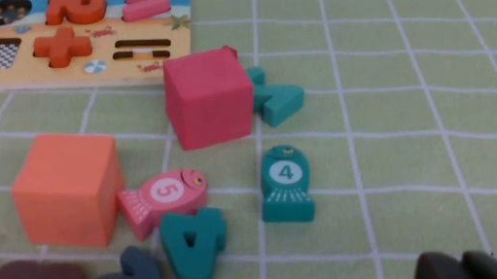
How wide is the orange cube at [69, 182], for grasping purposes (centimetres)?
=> 4.6 centimetres.
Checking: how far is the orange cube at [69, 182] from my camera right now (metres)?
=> 0.255 metres.
